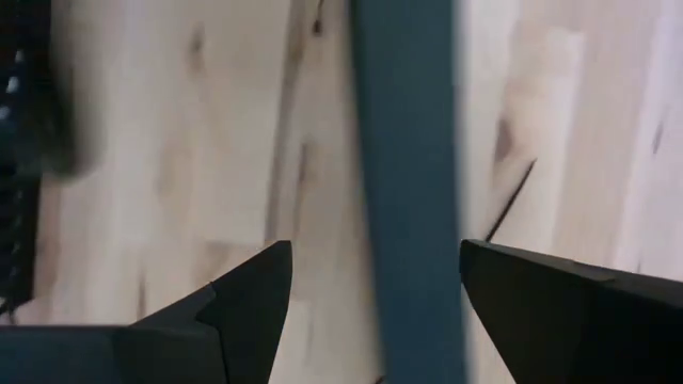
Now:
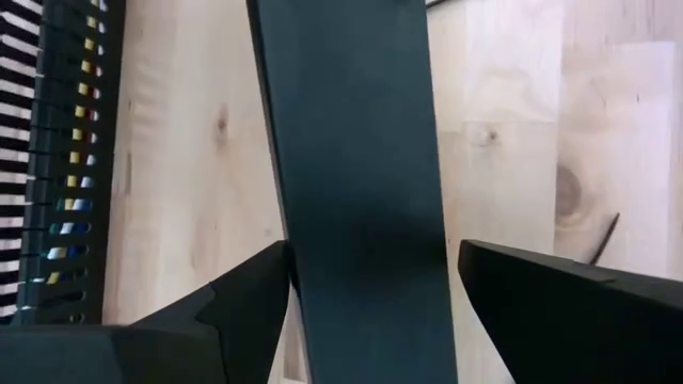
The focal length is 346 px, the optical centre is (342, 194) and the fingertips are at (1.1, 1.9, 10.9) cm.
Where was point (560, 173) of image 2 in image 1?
[501, 125]
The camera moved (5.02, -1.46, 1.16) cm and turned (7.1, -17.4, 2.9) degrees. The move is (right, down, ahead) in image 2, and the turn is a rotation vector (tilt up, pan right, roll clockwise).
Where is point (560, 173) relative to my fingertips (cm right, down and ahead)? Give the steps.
Same point in image 1: (501, 125)
Lens distortion: small
Without the rotation = (501, 125) rotated by (-7.1, 17.4, -2.9) degrees = (645, 146)
Parallax in x = 645 - 560 = 85 px
Pixels from centre = 645 - 342 = 303 px
Depth = (focal length × move right - pixels from centre × move ahead) / parallax = (346 × 5.02 - 303 × 1.16) / 85 = (1736.92 - 351.48) / 85 = 1385.44 / 85 = 16.3 cm
Right of the camera = (x - centre x) × depth / focal length = (560 - 342) × 16.3 / 346 = 10.3 cm
Down from the camera = (y - centre y) × depth / focal length = (173 - 194) × 16.3 / 346 = -1.0 cm
From the fingertips = (right, down, depth) - fingertips = (10.3, -1.0, 16.3) - (1.1, 1.9, 10.9) = (9.2, -2.9, 5.4) cm
Would closing now pinch that exact spot? no
